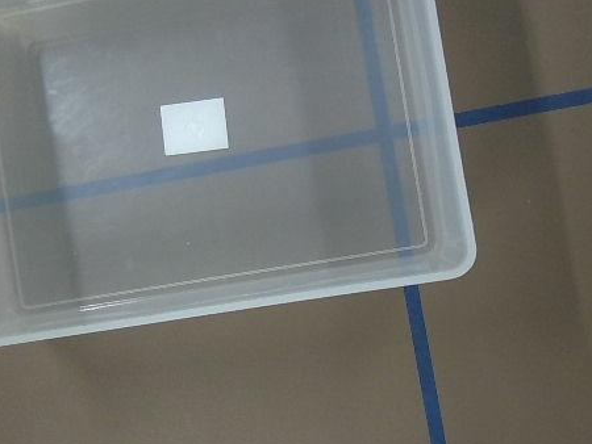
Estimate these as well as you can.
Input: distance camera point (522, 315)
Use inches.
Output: 15.5 in.
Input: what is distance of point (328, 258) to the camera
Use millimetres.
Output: 412 mm.
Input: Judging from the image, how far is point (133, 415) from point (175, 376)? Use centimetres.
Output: 4.1 cm.
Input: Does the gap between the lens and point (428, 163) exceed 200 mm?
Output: Yes.
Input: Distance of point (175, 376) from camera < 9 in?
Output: No.
